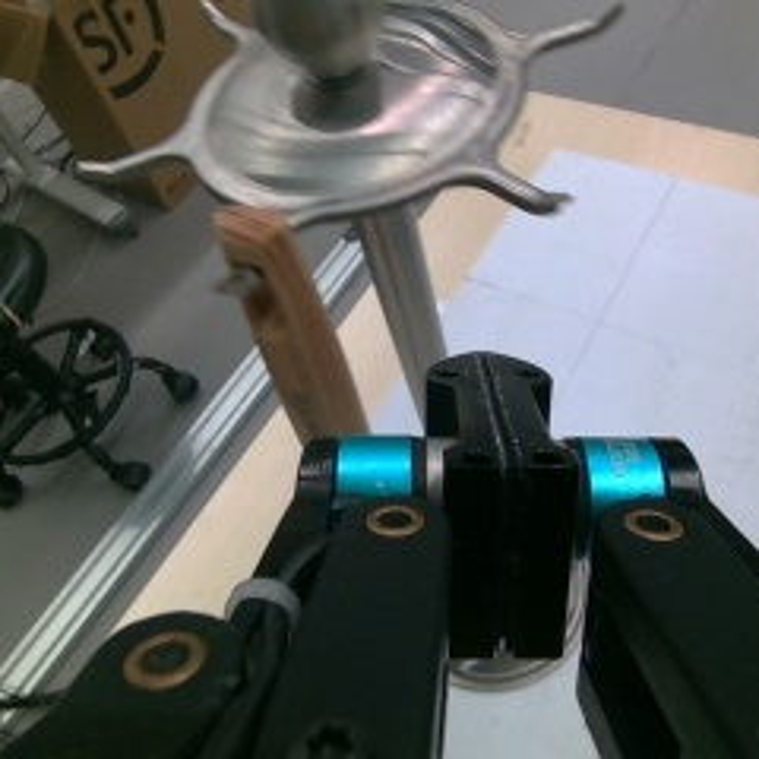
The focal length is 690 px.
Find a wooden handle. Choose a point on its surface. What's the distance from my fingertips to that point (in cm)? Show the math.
Where the fingertips would meet: pixel (473, 424), depth ≈ 11.4 cm
Wooden handle: pixel (283, 305), depth ≈ 14.8 cm
Forward = object depth − fingertip depth = 14.8 − 11.4 = 3.4 cm
Right of the fingertips ≈ -3.8 cm
Down from the fingertips ≈ -2.3 cm
Straight-line distance = √(forward² + right² + down²) = √(3.4² + (-3.8)² + (-2.3)²) = 5.6 cm
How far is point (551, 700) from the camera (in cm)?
43.8
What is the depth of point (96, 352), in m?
1.394
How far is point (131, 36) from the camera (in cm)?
144.5
